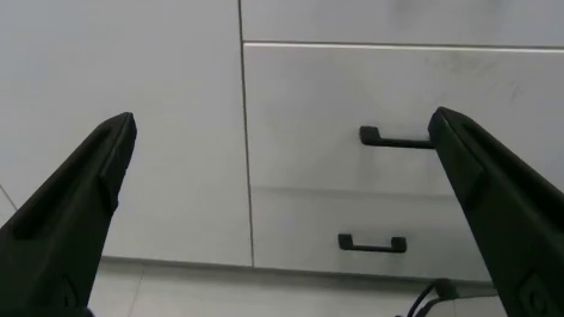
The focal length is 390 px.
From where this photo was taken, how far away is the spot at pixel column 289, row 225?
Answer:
Close to 59.0 centimeters.
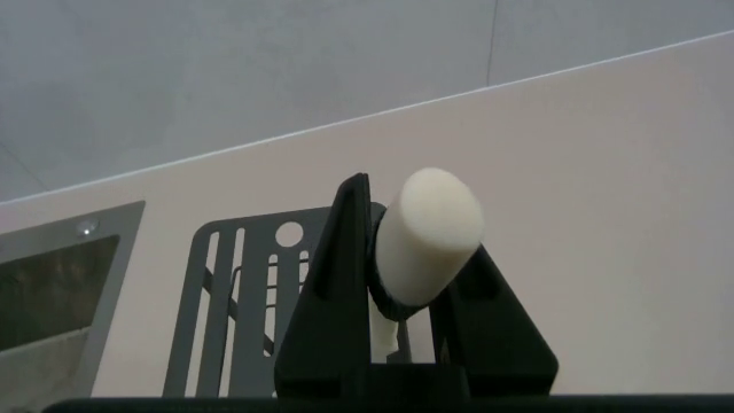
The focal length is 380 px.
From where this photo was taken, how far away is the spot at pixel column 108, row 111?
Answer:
Close to 56.4 centimeters.
